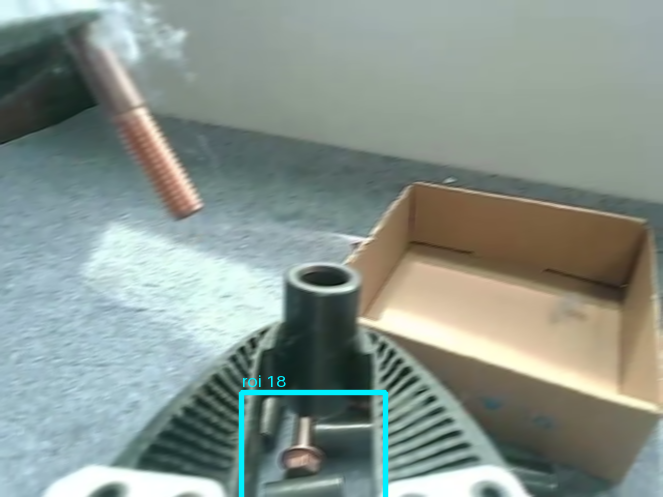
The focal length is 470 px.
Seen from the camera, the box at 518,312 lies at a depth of 29.9 centimeters.
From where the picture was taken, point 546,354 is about 27.0 centimeters away.
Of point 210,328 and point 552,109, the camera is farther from point 552,109.
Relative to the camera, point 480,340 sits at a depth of 28.1 centimeters.
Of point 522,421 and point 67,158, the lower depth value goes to point 522,421.
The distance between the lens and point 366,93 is 48.7 centimeters.
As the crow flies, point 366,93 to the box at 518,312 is 29.0 centimeters.
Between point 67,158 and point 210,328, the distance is 38.0 centimeters.
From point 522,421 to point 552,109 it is 29.6 centimeters.
